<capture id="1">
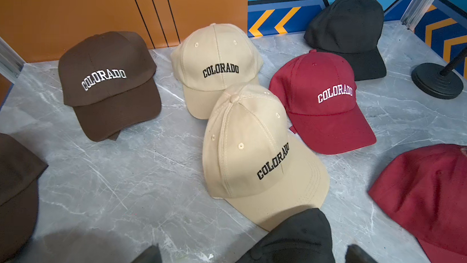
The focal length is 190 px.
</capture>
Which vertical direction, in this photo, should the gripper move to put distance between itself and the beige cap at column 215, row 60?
Down.
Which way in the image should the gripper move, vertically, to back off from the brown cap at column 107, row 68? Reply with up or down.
Down.
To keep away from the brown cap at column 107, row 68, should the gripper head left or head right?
Right.
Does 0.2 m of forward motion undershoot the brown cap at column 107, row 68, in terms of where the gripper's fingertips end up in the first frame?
Yes.
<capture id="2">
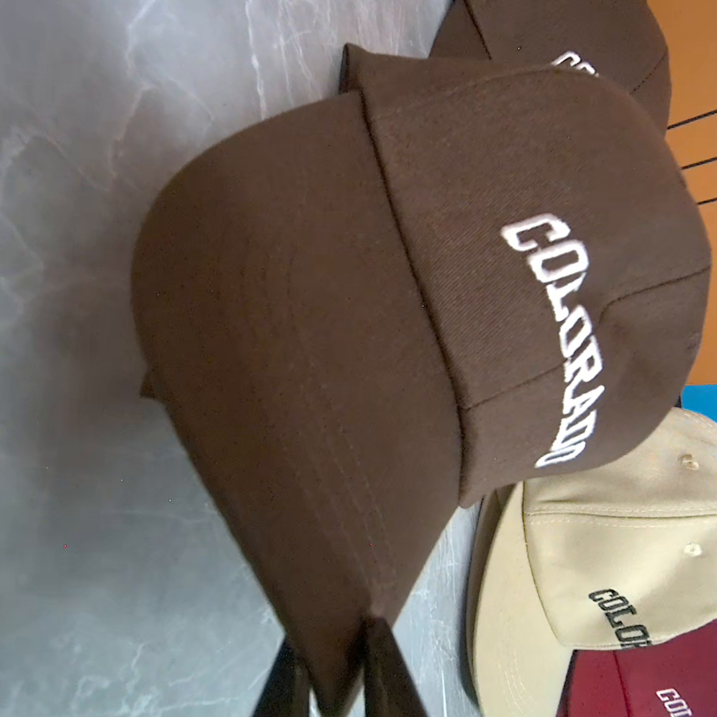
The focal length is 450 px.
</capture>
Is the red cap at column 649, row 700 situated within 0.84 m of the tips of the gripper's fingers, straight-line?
Yes.
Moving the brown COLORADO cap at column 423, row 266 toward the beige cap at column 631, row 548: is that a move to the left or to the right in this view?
Right.
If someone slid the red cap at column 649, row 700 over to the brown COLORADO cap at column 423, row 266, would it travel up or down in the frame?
Up.
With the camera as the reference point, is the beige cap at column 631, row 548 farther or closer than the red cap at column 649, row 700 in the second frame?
Closer.
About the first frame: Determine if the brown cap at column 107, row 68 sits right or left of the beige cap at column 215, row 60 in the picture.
Left.
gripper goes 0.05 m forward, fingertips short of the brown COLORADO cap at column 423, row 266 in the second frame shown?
Yes.
